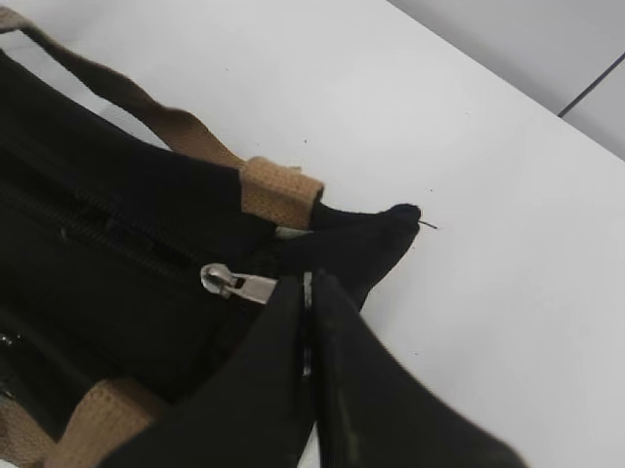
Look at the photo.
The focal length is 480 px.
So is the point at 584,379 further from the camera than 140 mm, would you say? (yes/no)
yes

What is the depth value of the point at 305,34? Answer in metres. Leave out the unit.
0.403

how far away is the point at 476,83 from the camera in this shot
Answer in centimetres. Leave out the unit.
40.0

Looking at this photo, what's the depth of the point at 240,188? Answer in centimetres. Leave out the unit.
15.8

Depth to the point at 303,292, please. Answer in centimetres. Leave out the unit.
10.6

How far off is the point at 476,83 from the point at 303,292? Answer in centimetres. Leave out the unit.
34.8

